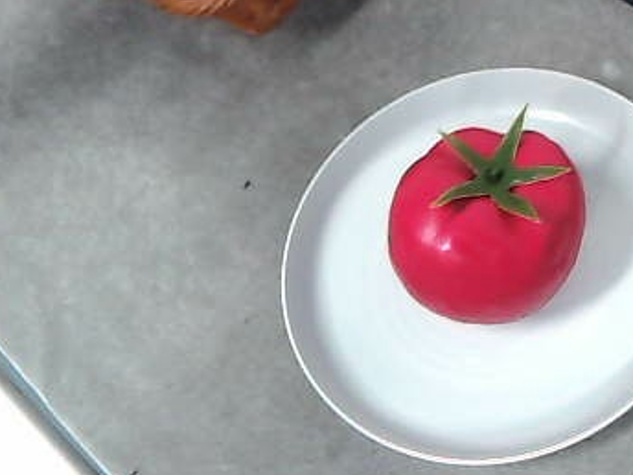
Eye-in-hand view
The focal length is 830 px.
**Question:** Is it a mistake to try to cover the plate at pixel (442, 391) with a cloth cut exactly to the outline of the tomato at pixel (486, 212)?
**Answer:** yes

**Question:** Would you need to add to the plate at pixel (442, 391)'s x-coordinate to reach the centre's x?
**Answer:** no

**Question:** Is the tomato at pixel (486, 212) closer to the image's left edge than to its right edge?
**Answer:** no

